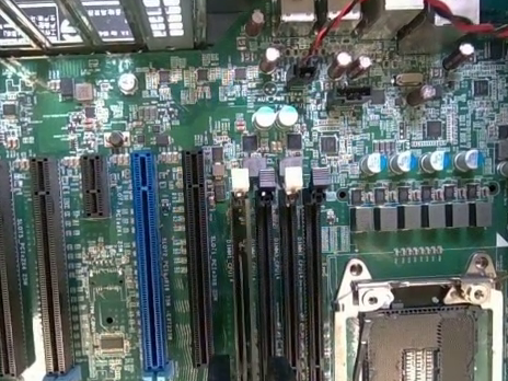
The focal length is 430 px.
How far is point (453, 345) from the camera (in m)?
0.190
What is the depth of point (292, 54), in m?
0.180
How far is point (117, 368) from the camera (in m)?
0.189
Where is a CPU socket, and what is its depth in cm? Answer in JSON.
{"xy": [419, 365], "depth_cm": 19.0}
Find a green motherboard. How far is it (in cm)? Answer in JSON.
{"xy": [117, 299], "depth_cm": 18.7}
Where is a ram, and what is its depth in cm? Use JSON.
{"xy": [244, 299], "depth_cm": 18.6}
